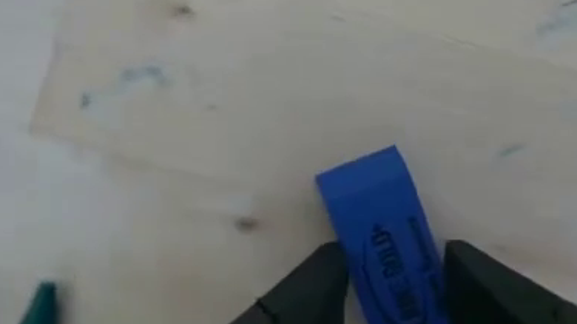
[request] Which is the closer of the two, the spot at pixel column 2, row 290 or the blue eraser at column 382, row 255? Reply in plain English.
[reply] For the spot at pixel column 2, row 290 versus the blue eraser at column 382, row 255, closer to the camera is the blue eraser at column 382, row 255.
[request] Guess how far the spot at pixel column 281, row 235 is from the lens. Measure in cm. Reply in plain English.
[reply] The range from the camera to the spot at pixel column 281, row 235 is 9.7cm.
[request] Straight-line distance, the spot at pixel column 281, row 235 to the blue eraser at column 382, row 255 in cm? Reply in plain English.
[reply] The straight-line distance between the spot at pixel column 281, row 235 and the blue eraser at column 382, row 255 is 2.1cm.
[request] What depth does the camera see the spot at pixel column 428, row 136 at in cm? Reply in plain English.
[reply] Along the camera's viewing axis, the spot at pixel column 428, row 136 is 9.2cm out.
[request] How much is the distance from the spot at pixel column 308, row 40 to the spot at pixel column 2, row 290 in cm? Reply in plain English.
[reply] As the crow flies, the spot at pixel column 308, row 40 to the spot at pixel column 2, row 290 is 8.3cm.
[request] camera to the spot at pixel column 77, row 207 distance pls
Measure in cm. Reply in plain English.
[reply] The distance from the camera to the spot at pixel column 77, row 207 comes out to 10.6cm.
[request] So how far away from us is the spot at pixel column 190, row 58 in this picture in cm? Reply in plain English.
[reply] In this image, the depth of the spot at pixel column 190, row 58 is roughly 10.2cm.
